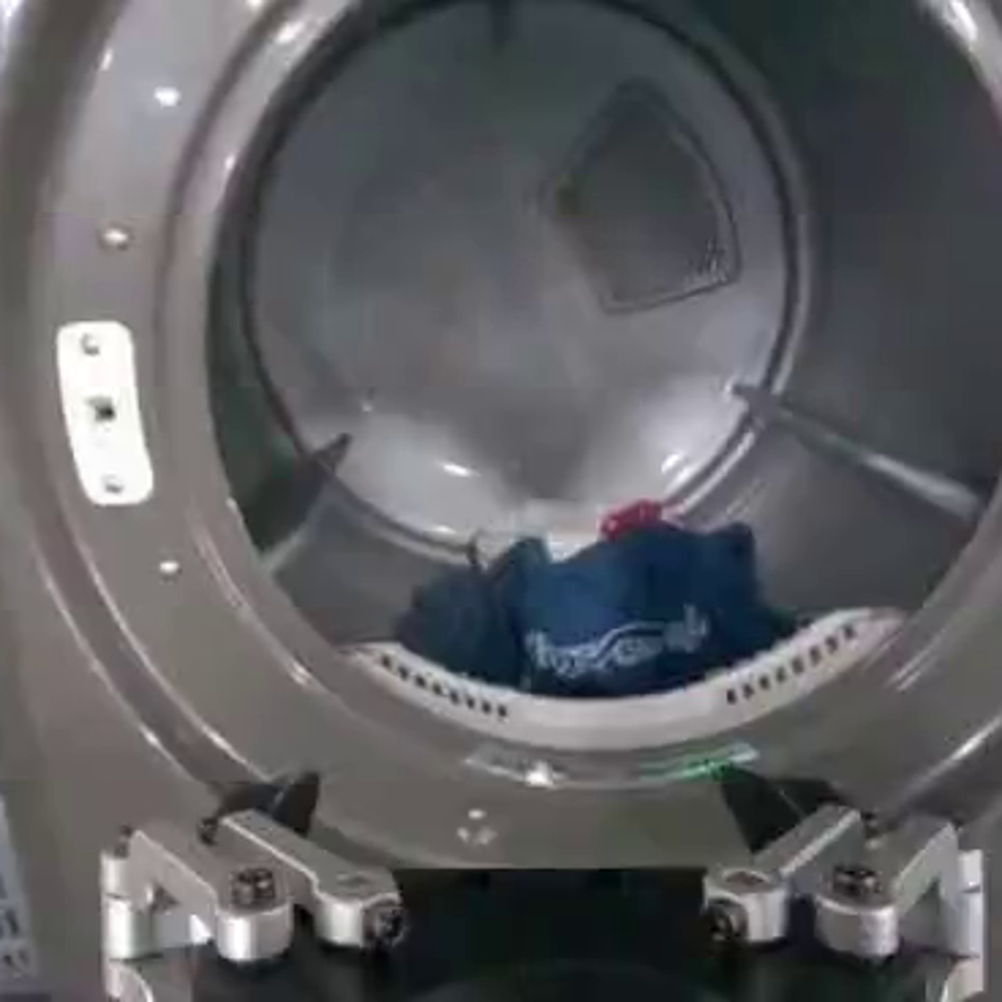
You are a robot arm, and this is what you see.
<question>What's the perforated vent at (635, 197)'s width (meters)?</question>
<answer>0.022 m.</answer>
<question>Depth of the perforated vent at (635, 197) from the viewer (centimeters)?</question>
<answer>13.1 cm.</answer>
